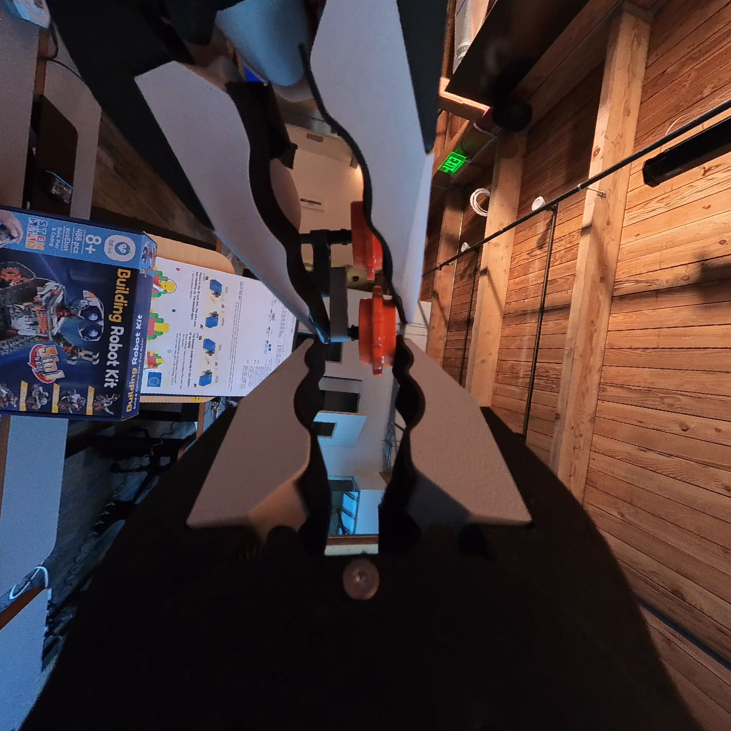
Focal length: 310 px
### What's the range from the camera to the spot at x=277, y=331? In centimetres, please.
Approx. 81.6 cm

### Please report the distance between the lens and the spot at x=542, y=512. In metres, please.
Approx. 0.064 m

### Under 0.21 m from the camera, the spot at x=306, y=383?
Yes

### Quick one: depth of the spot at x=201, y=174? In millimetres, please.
Approx. 96 mm

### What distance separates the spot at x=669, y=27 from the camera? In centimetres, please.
Approx. 210.9 cm

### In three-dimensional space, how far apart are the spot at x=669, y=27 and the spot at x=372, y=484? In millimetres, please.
Approx. 5388 mm

